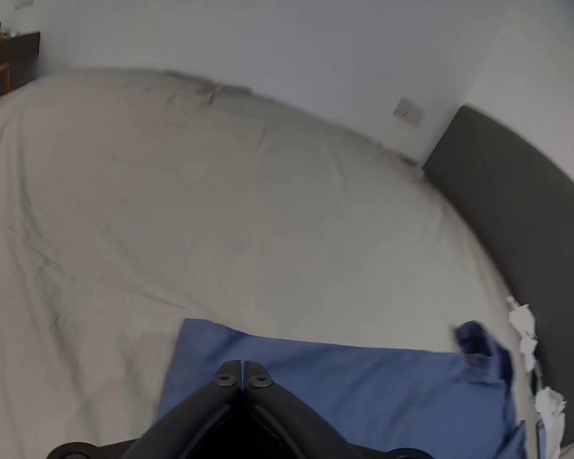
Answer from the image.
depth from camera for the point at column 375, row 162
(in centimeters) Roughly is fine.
90 cm
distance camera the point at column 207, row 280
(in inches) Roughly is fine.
10 in
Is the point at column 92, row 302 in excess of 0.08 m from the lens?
yes
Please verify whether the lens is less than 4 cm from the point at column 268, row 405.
no
